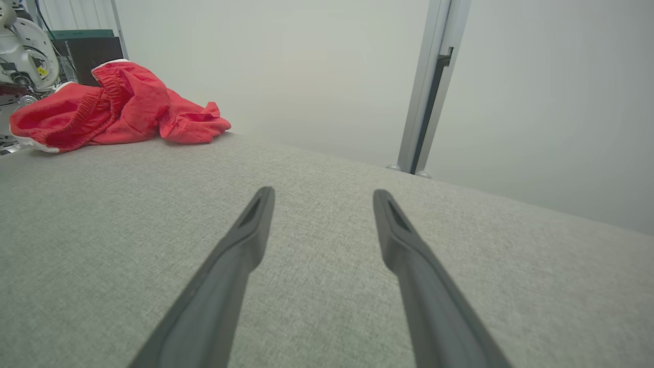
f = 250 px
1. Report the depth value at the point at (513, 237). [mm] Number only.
198
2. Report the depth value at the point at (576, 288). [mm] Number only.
154
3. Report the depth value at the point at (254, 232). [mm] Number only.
83
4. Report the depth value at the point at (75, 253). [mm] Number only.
160
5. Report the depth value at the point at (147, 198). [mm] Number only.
218
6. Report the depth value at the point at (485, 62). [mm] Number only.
443
